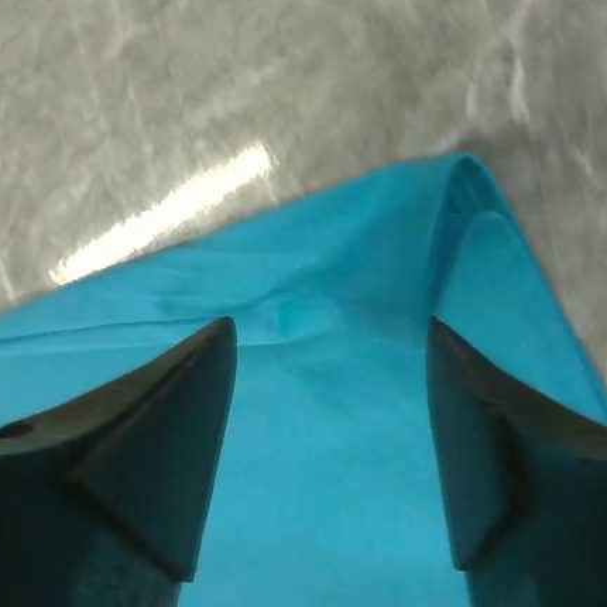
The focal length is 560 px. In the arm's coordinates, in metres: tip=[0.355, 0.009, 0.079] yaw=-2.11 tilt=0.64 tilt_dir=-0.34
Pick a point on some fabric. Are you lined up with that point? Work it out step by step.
Fabric: at (326, 515)
Going straight down, the gripper lands at: (361, 271)
Offset right in the picture: about -0.015 m
Offset up in the picture: about -0.114 m
Picture right, in the arm's axes = (cos(yaw), sin(yaw)) = (cos(-2.11), sin(-2.11)) = (-0.513, -0.858)
Picture up, in the arm's axes = (-sin(yaw), cos(yaw)) = (0.858, -0.513)
Move = offset right * picture right + offset up * picture up = -0.015 * (-0.513, -0.858) + (-0.114) * (0.858, -0.513) = (-0.090, 0.071) m
New position = tip + move = (0.355, 0.009) + (-0.090, 0.071) = (0.265, 0.080) m
Length of the move = sqrt((-0.090)^2 + 0.071^2) = 0.115 m
Lined up (within 0.02 m)? 0.115 >= 0.02, so no
